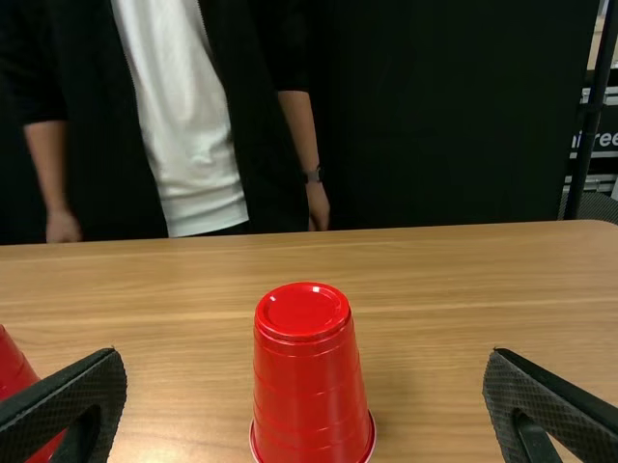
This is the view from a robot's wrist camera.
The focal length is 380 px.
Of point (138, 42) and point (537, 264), point (138, 42) is higher.
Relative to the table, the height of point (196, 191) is 7.2 centimeters.
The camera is 25.3 centimeters above the table.
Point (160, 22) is 33.6 centimeters above the table.
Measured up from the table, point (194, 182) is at 9.0 centimeters.
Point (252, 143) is 14.8 centimeters above the table.
